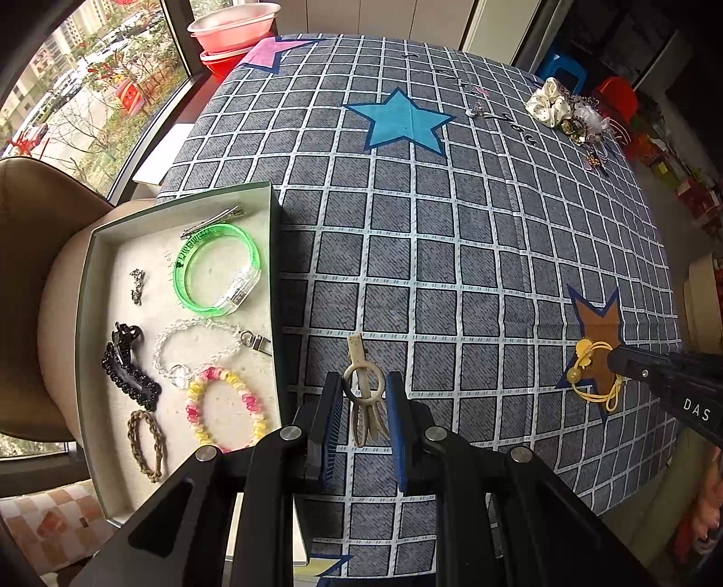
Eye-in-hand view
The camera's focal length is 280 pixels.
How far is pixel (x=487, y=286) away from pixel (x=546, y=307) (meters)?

Approximately 0.067 metres

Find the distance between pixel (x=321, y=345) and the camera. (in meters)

Approximately 0.204 metres

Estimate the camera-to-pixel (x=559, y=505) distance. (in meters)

Approximately 0.045 metres

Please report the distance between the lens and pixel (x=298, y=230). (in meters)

Approximately 0.223 metres

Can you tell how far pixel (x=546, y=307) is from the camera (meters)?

Approximately 0.223 metres

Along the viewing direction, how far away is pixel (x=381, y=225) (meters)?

Approximately 0.230 metres

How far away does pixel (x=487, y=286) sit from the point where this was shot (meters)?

Approximately 0.222 metres

